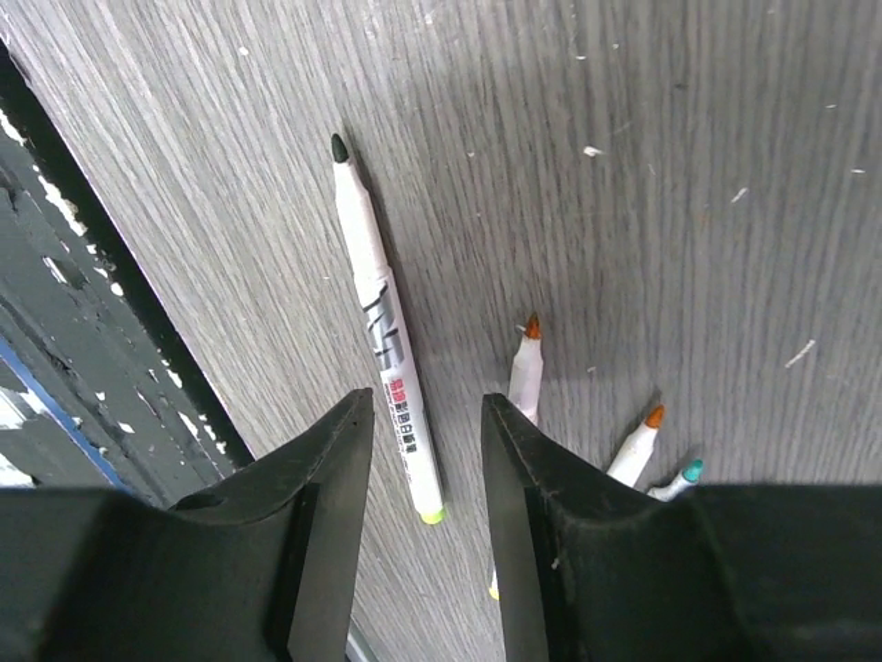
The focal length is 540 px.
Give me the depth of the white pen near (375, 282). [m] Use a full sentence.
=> From the viewpoint of this photo, the white pen near (375, 282) is 0.137 meters away.
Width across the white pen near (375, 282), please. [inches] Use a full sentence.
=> Width-wise, the white pen near (375, 282) comes in at 0.4 inches.
